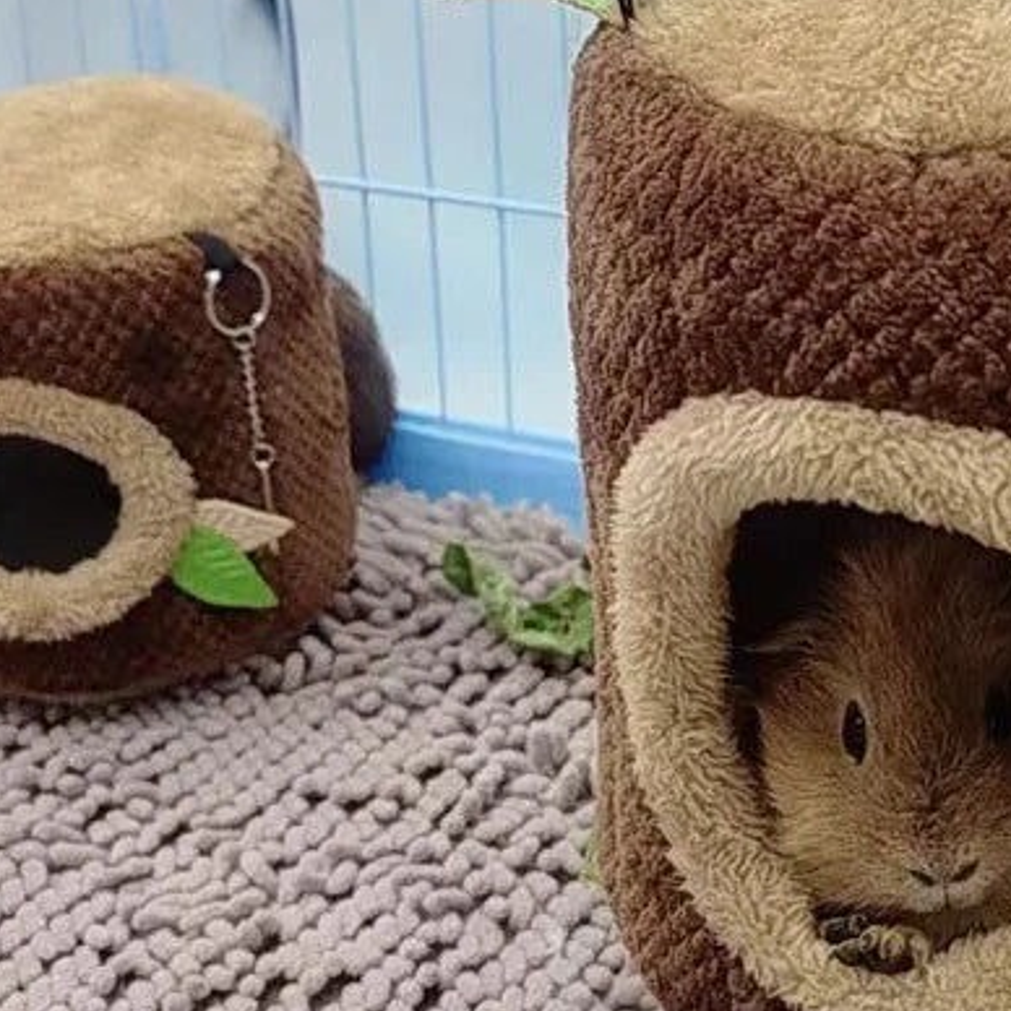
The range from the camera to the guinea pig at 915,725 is 60 centimeters.
